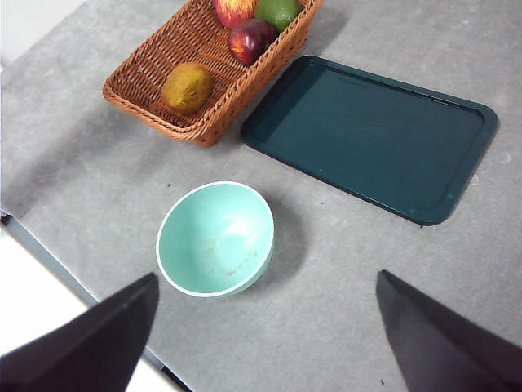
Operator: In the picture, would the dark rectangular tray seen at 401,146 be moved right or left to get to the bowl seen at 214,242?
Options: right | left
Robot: left
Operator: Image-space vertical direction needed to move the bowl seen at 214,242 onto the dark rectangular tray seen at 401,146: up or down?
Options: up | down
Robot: up
